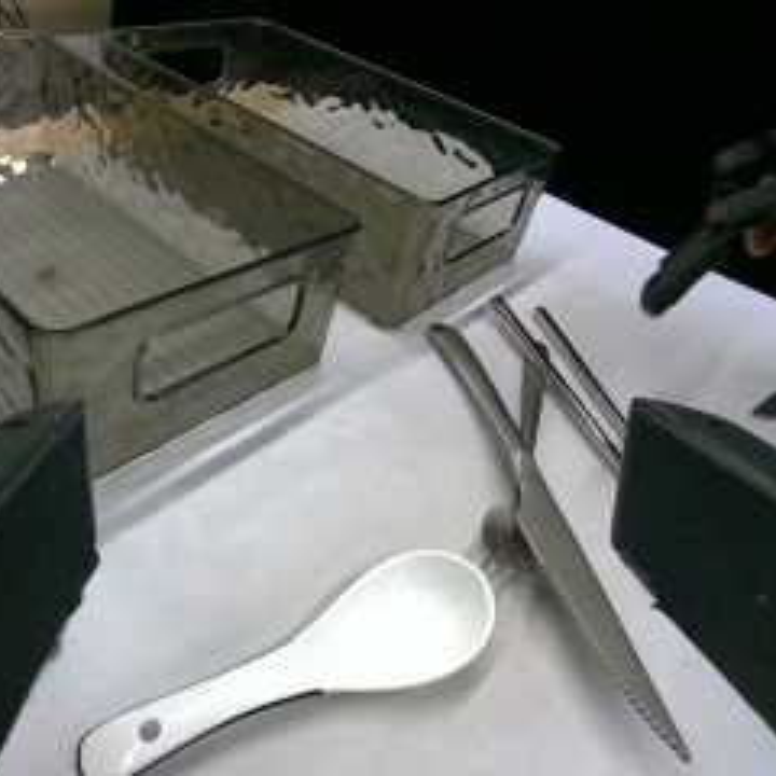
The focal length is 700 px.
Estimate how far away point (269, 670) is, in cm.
20.9
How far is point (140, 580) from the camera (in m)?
0.237
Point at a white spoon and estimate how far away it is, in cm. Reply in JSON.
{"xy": [402, 628], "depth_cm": 23.6}
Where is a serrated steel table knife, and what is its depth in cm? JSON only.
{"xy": [564, 573], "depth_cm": 25.3}
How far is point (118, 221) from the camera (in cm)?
41.0
